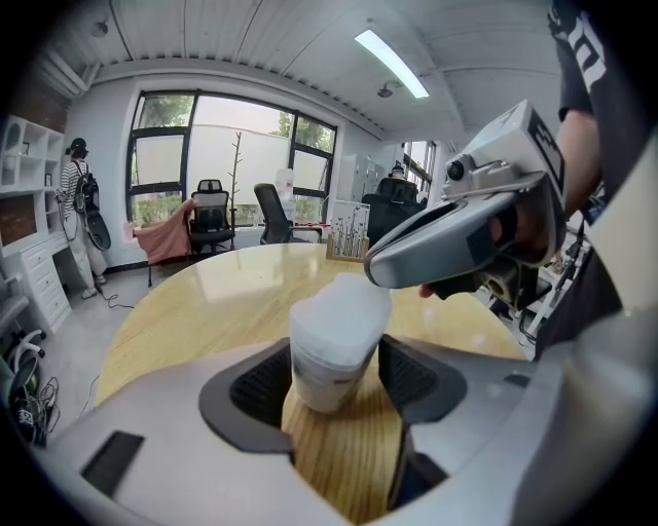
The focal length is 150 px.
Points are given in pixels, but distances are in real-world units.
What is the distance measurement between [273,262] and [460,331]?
35.3 centimetres

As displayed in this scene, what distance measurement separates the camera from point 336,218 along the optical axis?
37.2cm

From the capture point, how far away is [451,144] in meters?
4.823

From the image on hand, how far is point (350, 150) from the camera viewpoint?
285.5 cm

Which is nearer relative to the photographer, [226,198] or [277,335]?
[277,335]

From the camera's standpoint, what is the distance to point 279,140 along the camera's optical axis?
225.2 centimetres

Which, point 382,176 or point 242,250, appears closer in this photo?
point 242,250

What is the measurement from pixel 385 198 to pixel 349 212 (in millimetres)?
922

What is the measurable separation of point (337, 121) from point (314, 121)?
47.7cm

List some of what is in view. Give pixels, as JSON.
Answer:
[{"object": "white cotton swab container", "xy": [331, 360]}, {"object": "person", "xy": [69, 194]}, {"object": "cloudy translucent lid", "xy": [343, 308]}]

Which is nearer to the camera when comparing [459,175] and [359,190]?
[459,175]

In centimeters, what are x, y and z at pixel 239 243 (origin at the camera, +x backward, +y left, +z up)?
(-221.5, 144.8, 28.5)

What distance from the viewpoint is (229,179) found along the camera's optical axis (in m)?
2.053

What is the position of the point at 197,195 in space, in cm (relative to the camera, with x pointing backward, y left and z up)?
(-162.5, 181.0, 90.4)

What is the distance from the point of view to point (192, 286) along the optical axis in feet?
0.654

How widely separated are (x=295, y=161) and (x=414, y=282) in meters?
3.233

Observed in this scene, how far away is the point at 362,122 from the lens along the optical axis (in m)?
2.631

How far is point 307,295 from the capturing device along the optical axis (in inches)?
9.02
